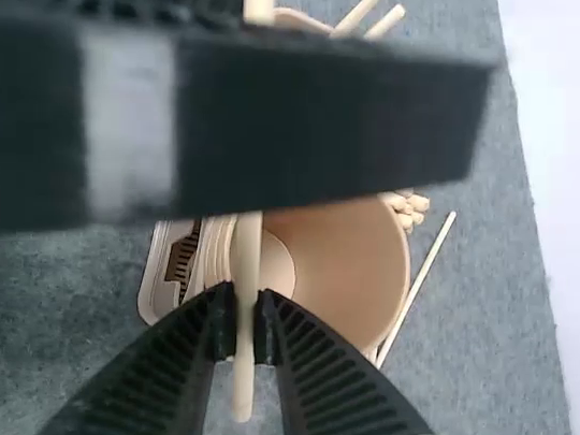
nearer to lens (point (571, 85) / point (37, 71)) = Point (37, 71)
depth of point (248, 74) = 9 centimeters
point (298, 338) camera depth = 11 centimeters
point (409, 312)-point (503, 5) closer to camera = Point (409, 312)
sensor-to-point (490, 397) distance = 45 centimeters
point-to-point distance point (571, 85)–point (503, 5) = 13 centimeters
